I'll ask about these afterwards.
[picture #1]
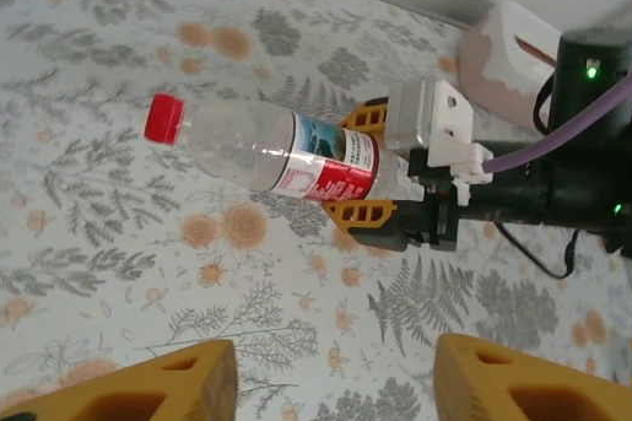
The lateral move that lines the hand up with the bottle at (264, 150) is 4.3 centimetres to the left.
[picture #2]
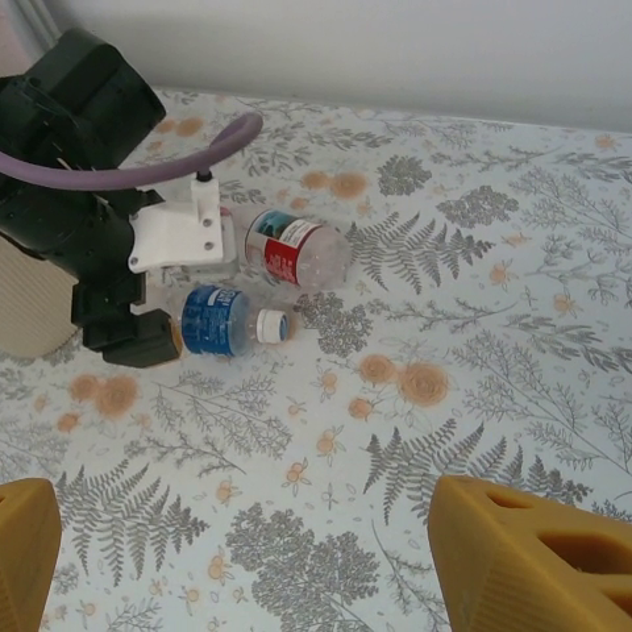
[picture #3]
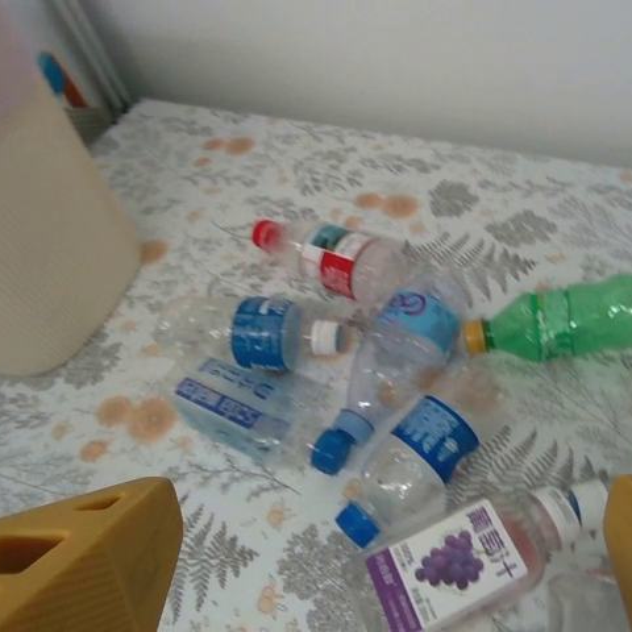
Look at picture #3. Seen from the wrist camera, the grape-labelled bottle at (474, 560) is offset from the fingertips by 5.4 centimetres to the right.
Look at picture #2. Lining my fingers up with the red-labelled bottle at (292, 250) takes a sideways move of 4.6 centimetres to the right.
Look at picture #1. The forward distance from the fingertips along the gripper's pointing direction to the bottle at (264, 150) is 21.3 centimetres.
